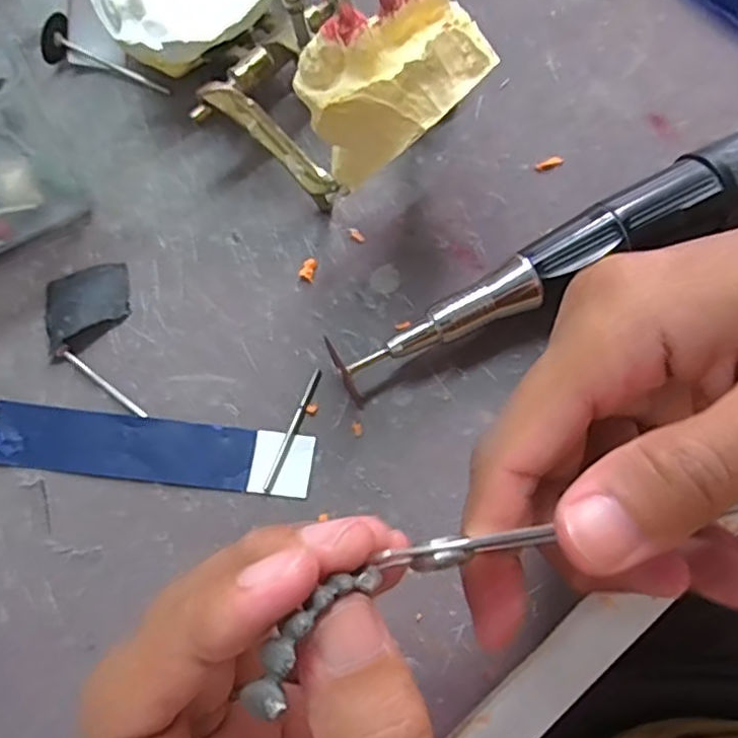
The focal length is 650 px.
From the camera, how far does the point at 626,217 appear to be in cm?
20.9

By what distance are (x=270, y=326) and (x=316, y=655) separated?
13.6 centimetres

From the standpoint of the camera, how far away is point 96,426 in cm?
21.8

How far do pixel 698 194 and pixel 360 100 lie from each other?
117 mm

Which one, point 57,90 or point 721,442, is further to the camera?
point 57,90

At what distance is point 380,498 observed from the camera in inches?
8.10

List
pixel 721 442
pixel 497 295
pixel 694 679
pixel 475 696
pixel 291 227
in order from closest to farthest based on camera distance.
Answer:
pixel 721 442 → pixel 475 696 → pixel 497 295 → pixel 291 227 → pixel 694 679

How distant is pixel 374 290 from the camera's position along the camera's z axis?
233 mm

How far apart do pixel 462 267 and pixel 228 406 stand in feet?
0.314

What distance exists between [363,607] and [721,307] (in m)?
0.091

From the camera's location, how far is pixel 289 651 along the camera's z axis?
0.351 feet

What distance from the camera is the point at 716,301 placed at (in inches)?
4.91

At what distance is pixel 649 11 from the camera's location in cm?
27.4

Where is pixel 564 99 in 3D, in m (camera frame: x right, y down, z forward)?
(0.077, -0.104, 0.259)

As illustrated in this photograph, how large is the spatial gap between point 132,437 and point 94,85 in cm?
14.1

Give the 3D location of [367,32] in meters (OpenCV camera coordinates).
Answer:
(0.000, -0.084, 0.173)

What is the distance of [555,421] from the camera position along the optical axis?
13.6 centimetres

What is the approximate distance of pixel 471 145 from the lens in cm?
25.2

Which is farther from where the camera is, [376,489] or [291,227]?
[291,227]

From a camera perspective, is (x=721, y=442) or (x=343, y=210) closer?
(x=721, y=442)

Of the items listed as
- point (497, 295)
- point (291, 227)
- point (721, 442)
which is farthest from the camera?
point (291, 227)

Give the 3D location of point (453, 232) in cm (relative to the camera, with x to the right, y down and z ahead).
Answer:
(3.1, -4.9, 23.9)

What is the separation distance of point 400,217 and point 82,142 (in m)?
0.121
